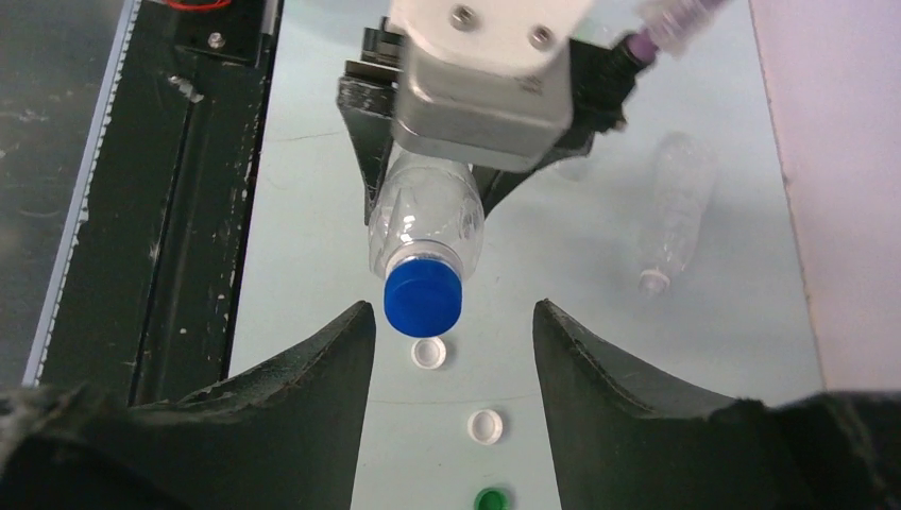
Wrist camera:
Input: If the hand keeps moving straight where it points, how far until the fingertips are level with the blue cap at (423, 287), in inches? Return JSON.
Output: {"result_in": 0.5}
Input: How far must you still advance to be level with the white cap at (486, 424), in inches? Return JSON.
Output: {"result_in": 2.7}
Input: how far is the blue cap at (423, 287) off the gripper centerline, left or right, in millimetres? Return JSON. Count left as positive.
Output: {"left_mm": 10}
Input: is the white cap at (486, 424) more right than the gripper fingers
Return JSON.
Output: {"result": true}
